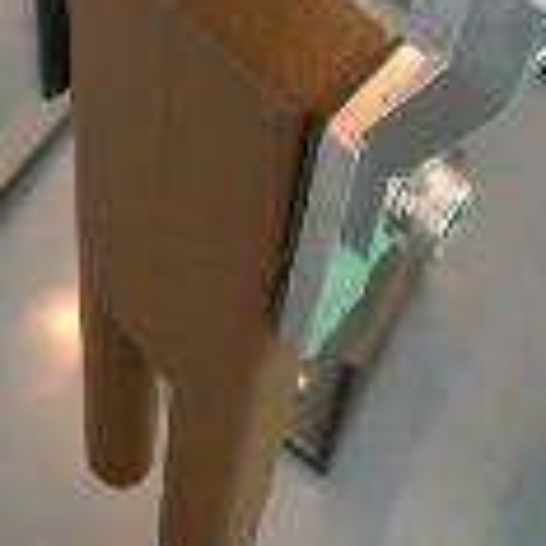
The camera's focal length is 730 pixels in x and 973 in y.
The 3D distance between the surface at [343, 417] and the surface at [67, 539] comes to 14 cm.
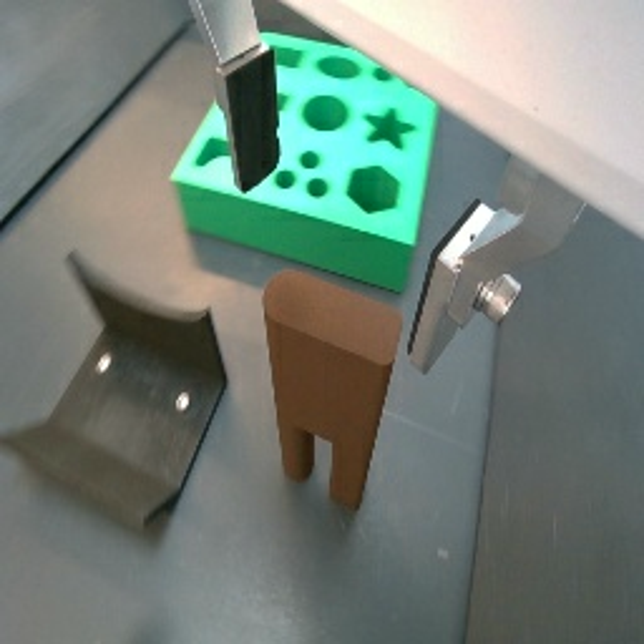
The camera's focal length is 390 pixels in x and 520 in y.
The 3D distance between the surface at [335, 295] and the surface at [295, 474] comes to 14 cm.
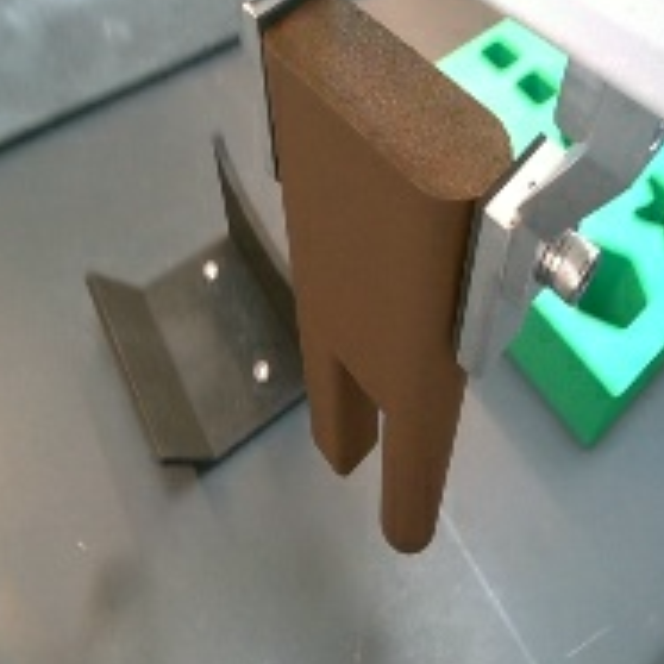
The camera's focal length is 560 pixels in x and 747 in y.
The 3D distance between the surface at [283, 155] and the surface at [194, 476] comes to 23 cm.
